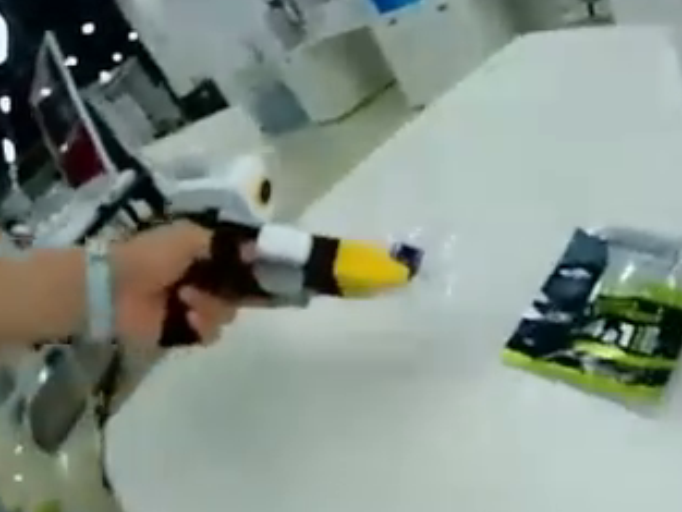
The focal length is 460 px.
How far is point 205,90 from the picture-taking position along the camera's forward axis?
433.8 centimetres

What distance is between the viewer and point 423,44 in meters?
2.61

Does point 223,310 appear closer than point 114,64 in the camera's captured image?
Yes

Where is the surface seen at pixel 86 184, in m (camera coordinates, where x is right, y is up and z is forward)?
(-0.420, 0.136, 0.674)

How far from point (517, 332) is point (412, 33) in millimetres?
2743

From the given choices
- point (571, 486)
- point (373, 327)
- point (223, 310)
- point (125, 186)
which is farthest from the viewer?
point (125, 186)

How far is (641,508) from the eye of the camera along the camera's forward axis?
0.540 ft

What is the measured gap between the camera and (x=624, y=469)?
0.612 feet

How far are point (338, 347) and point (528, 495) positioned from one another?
20.8 cm

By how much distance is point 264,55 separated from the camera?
13.209 feet

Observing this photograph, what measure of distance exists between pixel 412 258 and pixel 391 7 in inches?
116.60

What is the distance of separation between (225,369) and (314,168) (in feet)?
8.91

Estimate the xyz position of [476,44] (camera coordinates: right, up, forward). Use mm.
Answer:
(761, 1264, 2390)

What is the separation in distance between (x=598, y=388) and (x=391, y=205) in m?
0.35

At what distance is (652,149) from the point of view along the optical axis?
388 mm

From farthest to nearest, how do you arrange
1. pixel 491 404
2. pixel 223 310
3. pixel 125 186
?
1. pixel 125 186
2. pixel 223 310
3. pixel 491 404

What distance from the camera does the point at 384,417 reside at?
0.30 meters

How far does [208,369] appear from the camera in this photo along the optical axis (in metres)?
0.45

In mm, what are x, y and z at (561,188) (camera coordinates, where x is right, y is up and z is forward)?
(211, 73, 407)

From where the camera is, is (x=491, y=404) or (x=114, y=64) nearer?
(x=491, y=404)

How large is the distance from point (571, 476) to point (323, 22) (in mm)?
3600

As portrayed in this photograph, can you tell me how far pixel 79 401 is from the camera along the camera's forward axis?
1.21 metres

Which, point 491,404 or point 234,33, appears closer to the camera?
point 491,404
